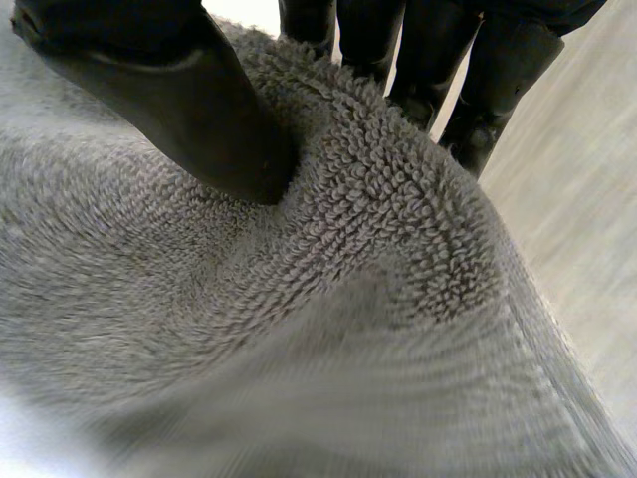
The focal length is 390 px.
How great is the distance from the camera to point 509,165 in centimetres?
57.5

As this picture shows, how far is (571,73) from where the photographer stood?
20.73 inches

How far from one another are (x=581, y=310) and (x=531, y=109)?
287mm

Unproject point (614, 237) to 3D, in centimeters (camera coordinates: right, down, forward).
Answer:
(38.1, 0.2, 49.4)

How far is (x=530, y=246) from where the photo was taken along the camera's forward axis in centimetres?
55.5

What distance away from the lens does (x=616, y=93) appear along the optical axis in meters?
0.495

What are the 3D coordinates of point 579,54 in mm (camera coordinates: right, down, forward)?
(355, -244, 521)

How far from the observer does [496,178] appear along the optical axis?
0.588 metres

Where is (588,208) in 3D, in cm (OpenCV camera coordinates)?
(36.1, -3.6, 51.2)

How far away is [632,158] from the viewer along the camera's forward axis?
1.587 ft

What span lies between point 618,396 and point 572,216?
233 millimetres

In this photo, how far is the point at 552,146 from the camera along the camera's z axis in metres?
0.540

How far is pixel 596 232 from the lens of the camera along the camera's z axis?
50.6 centimetres

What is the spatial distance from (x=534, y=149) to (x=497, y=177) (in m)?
0.062

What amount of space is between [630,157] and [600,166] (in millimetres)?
31

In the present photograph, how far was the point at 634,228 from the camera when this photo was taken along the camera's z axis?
48.1 cm
